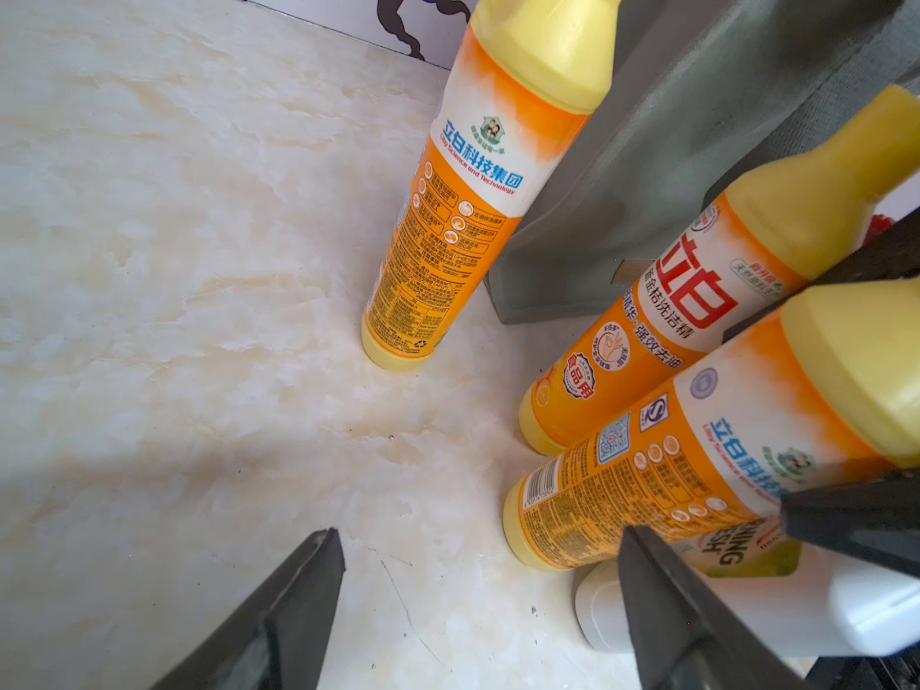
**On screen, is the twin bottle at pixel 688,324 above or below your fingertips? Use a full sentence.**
In the picture, the twin bottle at pixel 688,324 is above the fingertips.

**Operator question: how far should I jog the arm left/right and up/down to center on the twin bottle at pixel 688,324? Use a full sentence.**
To line the gripper up with the twin bottle at pixel 688,324, it should move 3.7 in right and 0.5 in up.

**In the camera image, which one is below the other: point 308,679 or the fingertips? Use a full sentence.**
Point 308,679 appears below the fingertips in the camera image.

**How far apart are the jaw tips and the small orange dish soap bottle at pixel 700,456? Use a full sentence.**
The Euclidean distance from the gripper fingertips to the small orange dish soap bottle at pixel 700,456 is 3.3 in.

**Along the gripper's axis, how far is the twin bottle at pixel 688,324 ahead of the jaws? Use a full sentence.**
Looking down the gripper's axis, the fingertips are behind the twin bottle at pixel 688,324 by 3.8 in.

